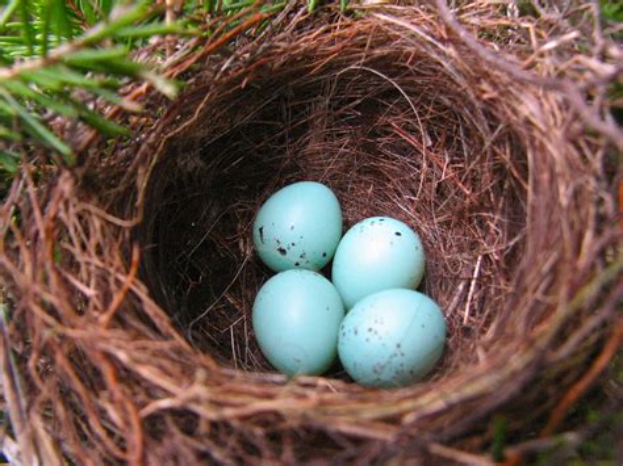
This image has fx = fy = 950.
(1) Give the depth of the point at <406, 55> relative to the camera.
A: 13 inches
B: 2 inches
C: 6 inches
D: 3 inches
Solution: C
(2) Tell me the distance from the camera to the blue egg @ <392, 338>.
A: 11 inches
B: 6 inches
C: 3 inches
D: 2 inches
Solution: B
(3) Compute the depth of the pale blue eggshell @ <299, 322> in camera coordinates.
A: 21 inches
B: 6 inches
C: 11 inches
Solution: B
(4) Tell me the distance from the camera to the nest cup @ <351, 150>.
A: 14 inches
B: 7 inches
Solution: B
